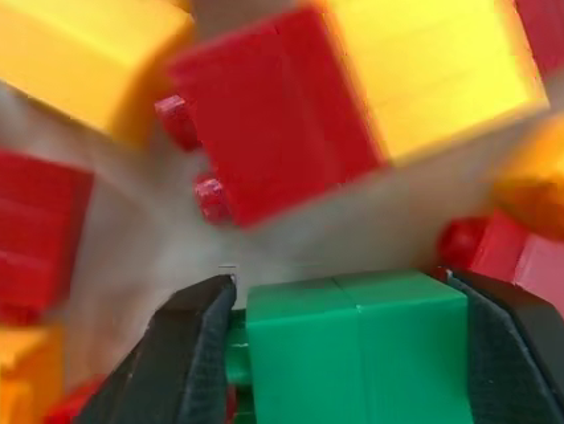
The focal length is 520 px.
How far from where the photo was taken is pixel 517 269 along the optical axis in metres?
0.093

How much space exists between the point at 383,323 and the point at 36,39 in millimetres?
74

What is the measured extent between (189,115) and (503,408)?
0.067m

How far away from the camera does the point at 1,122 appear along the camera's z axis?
0.113m

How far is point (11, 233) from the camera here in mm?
96

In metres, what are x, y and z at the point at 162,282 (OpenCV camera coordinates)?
(-0.026, 0.016, 0.116)

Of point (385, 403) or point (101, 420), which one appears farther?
point (385, 403)

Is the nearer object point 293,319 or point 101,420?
point 101,420

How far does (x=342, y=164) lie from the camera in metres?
0.091

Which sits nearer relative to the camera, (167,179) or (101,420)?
(101,420)

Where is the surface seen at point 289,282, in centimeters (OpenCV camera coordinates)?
(0.2, 1.6, 11.5)

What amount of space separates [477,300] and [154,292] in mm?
69

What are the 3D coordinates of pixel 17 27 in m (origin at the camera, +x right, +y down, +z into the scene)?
(-0.042, -0.029, 0.088)

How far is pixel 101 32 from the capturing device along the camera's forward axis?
9.0 centimetres

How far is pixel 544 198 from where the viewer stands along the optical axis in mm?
100

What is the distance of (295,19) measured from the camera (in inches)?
3.48

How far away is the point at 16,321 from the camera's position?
0.104 meters

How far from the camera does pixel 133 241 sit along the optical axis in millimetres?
115

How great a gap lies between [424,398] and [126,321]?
0.066 meters

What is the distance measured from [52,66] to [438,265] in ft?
0.266
